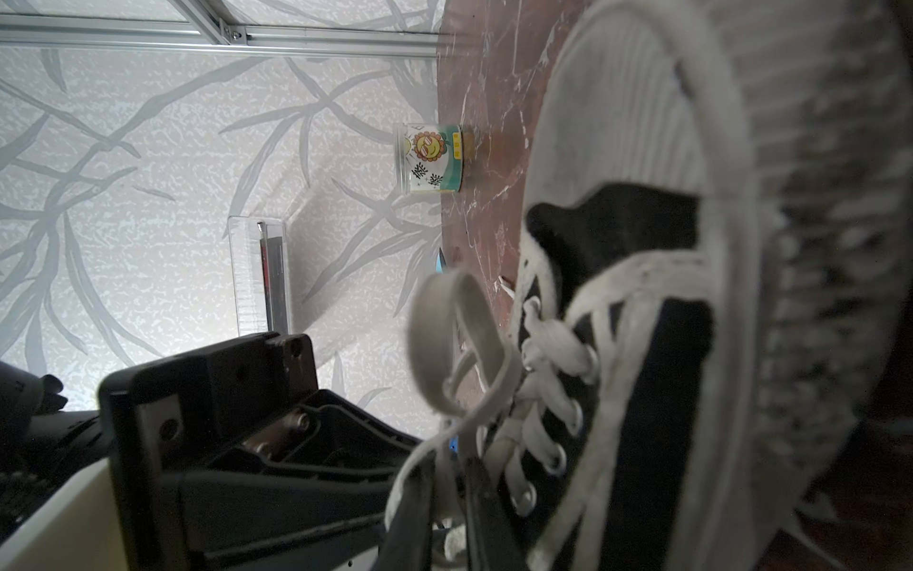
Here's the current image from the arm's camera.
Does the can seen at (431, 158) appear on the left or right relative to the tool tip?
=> left
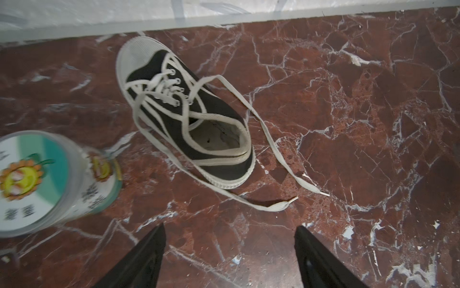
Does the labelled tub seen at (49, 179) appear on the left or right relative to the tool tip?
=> left
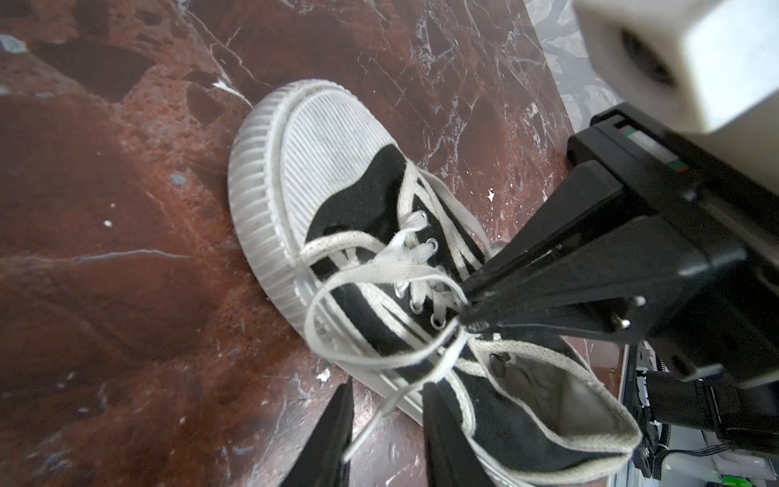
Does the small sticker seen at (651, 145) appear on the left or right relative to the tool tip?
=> right
